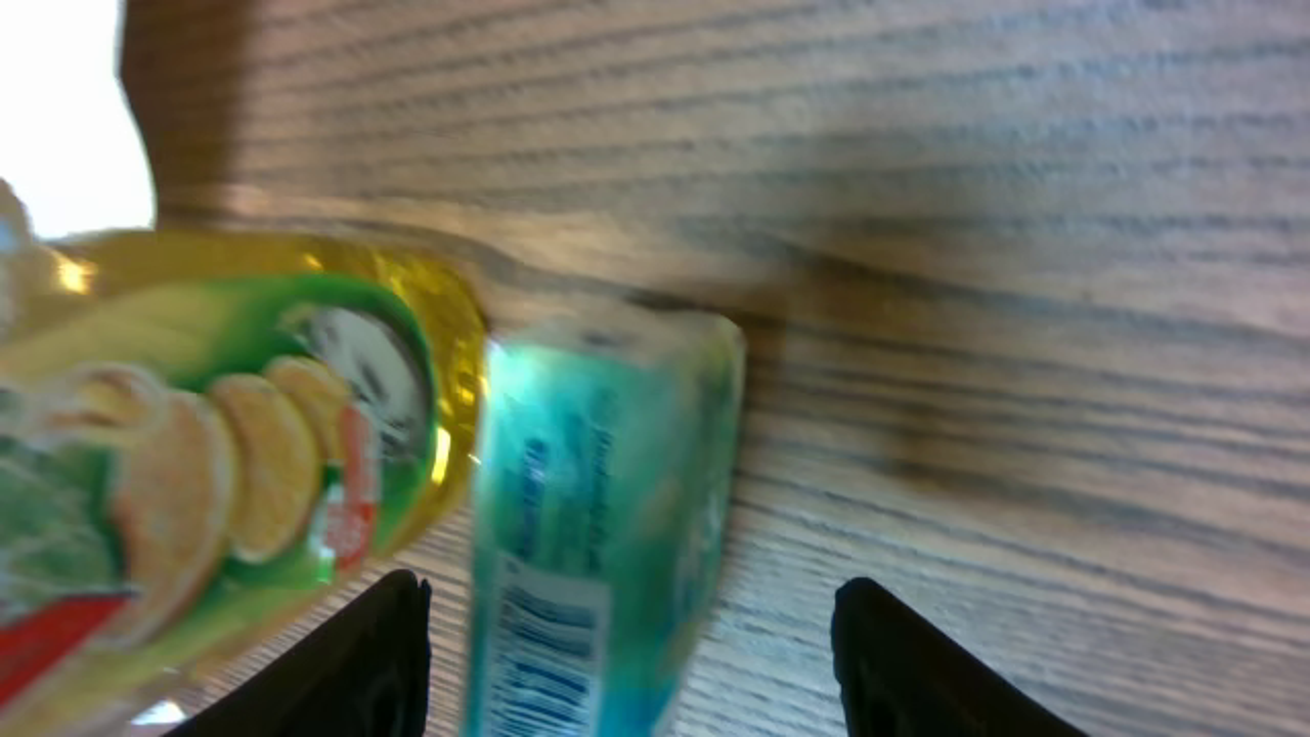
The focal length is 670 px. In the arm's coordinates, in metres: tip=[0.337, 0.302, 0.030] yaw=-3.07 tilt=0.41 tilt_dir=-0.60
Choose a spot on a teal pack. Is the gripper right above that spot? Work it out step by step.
Teal pack: pixel (606, 441)
Spot straight below the gripper: (647, 609)
Offset right in the picture: about 0.000 m
Offset up in the picture: about 0.029 m
Picture right, in the arm's axes = (cos(yaw), sin(yaw)) = (cos(-3.07), sin(-3.07)) = (-0.997, -0.072)
Picture up, in the arm's axes = (-sin(yaw), cos(yaw)) = (0.072, -0.997)
Move = offset right * picture right + offset up * picture up = 0.000 * (-0.997, -0.072) + 0.029 * (0.072, -0.997) = (0.002, -0.029) m
New position = tip + move = (0.337, 0.302) + (0.002, -0.029) = (0.339, 0.273) m
Length of the move = sqrt(0.002^2 + (-0.029)^2) = 0.029 m
Lined up (within 0.02 m)? 0.029 >= 0.02, so no
